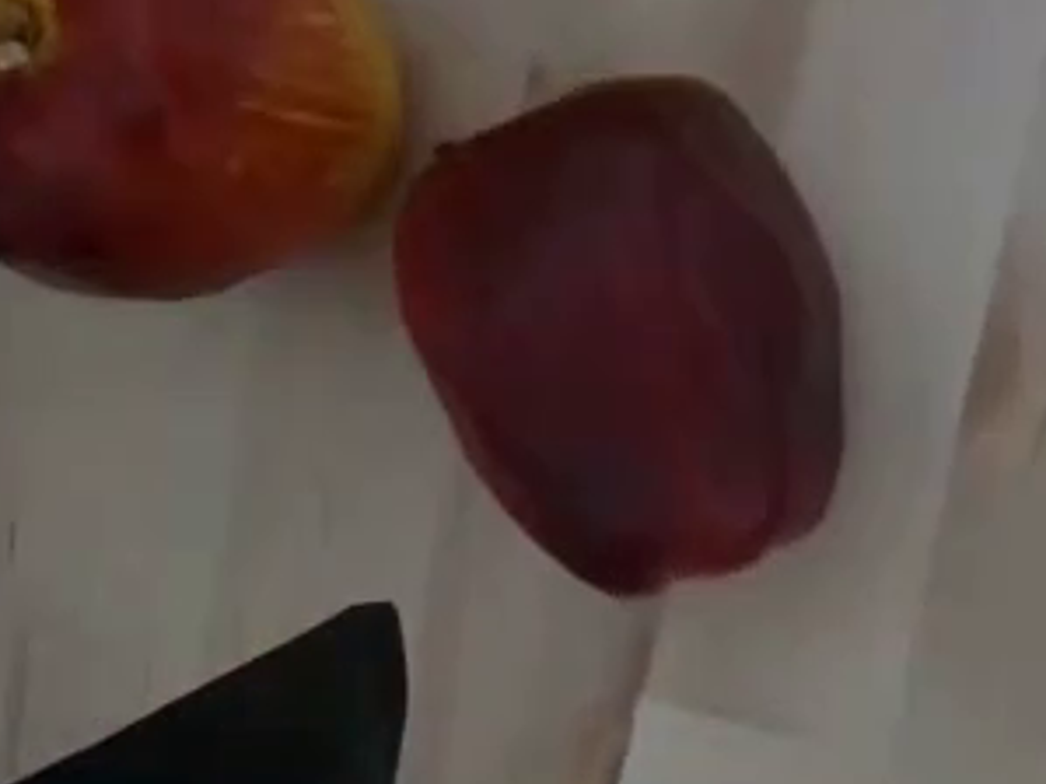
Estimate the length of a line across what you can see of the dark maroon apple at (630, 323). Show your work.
Actual span ≈ 6.9 cm
Edges: (540, 110), (735, 568)
Span in the image = √((735 - 540)² + (568 - 110)²) = 498 px
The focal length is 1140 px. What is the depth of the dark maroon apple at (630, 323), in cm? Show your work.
Depth = focal length · actual span / span in the image = 1140 · 6.9 / 498 = 15.8 cm
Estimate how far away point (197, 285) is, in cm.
16.7
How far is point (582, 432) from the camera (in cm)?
15.1
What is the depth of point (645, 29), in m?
0.206
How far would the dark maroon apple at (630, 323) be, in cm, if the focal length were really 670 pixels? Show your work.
Depth = focal length · actual span / span in the image = 670 · 6.9 / 498 = 9.3 cm
